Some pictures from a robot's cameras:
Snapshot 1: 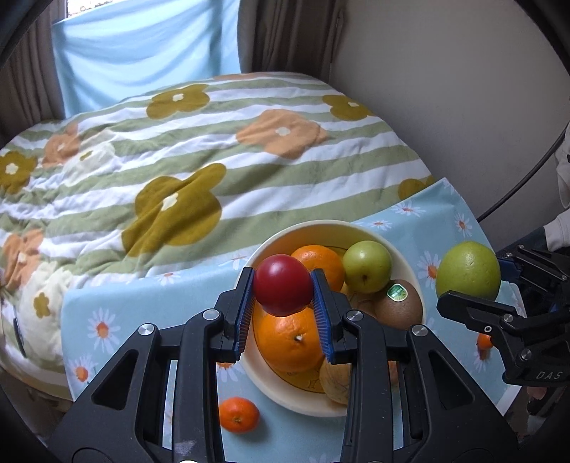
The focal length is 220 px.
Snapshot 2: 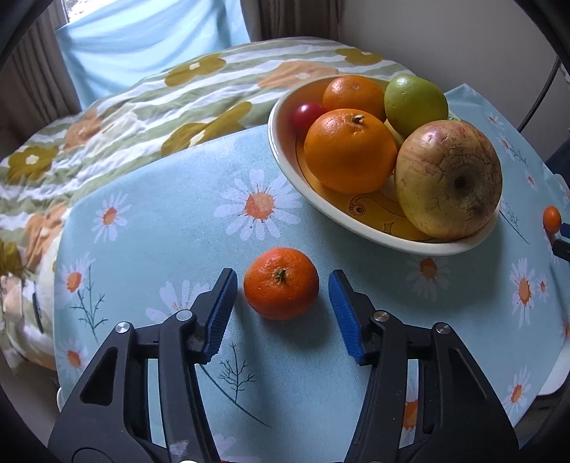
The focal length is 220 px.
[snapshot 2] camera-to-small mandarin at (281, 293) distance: 9.7 cm
